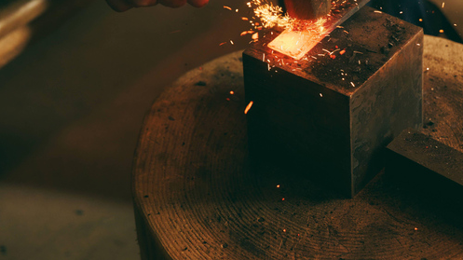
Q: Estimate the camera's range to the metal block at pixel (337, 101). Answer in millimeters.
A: It's roughly 1056 mm from the lens.
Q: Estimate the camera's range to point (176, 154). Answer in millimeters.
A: It's roughly 1189 mm from the lens.
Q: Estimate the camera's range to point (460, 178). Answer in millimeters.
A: It's roughly 1080 mm from the lens.
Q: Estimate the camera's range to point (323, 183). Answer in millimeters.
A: It's roughly 1145 mm from the lens.
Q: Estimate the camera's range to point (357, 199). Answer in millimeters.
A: It's roughly 1131 mm from the lens.
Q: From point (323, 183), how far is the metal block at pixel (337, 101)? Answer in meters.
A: Best guess: 0.125 m.
